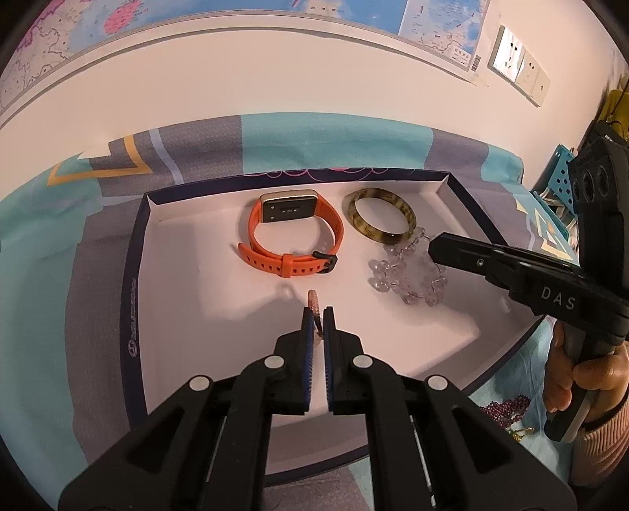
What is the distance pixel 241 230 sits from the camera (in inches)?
6.78

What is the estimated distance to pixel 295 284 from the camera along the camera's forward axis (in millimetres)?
155

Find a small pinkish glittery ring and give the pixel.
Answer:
(313, 301)

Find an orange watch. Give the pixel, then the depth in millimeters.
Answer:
(293, 232), 179 millimeters

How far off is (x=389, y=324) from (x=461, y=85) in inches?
13.50

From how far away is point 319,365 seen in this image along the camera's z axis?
0.128m

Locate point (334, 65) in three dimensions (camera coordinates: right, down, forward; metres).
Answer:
(0.019, -0.194, 0.194)

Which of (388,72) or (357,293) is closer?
(357,293)

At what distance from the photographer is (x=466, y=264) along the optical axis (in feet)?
0.430

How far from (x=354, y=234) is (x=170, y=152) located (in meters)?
0.192

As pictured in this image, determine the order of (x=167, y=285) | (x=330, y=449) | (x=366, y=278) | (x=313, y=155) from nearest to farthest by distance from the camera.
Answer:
1. (x=330, y=449)
2. (x=167, y=285)
3. (x=366, y=278)
4. (x=313, y=155)

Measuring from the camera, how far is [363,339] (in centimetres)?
14.0

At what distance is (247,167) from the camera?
23.7cm

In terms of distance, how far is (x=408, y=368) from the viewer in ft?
0.434

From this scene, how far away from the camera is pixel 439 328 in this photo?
0.499 feet

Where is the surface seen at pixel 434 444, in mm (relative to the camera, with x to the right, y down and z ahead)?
(34, 54, 46)

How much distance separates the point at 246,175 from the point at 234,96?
10.3 cm

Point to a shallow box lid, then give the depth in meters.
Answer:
[134,275], 0.114 meters

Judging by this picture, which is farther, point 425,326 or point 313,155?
point 313,155

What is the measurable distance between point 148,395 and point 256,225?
0.448 ft
